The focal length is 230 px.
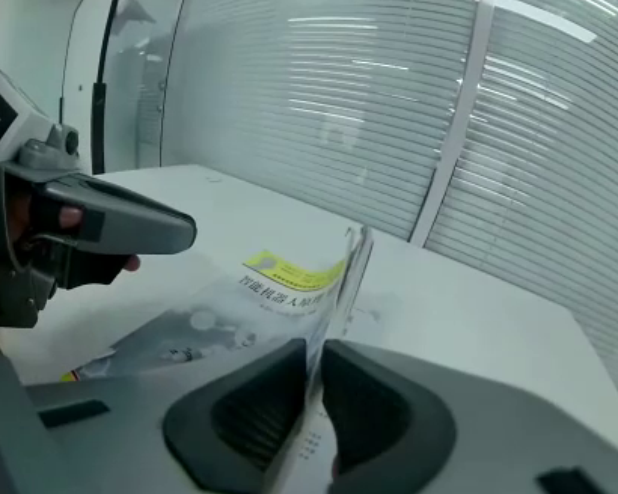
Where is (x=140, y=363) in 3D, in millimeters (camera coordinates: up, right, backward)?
(-88, -124, -138)

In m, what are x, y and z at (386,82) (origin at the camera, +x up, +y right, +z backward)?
(0.344, 0.162, -0.391)

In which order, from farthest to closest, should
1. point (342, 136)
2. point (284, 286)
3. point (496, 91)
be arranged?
1. point (342, 136)
2. point (496, 91)
3. point (284, 286)

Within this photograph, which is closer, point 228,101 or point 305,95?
point 305,95

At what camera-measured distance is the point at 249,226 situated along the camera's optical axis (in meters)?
0.39

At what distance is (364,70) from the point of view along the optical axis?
0.40 meters

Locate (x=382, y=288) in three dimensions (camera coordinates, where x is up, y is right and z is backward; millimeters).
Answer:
(-58, 101, -304)

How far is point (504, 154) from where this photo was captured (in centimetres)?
32.2

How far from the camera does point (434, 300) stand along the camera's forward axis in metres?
0.30

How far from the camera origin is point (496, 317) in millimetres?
275

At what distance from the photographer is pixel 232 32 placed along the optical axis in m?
0.51

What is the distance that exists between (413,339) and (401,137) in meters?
0.39

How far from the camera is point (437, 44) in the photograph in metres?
0.31

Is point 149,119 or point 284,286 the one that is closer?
point 284,286

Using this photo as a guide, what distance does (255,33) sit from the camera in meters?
0.48

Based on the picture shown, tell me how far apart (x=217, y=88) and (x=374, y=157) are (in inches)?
22.15

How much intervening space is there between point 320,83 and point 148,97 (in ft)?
2.90

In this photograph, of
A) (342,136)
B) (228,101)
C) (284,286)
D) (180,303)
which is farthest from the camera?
(228,101)

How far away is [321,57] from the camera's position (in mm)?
435

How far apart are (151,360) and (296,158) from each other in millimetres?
535

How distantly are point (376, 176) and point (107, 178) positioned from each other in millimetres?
685

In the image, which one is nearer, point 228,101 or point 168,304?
point 168,304

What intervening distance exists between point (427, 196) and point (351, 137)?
0.21 metres
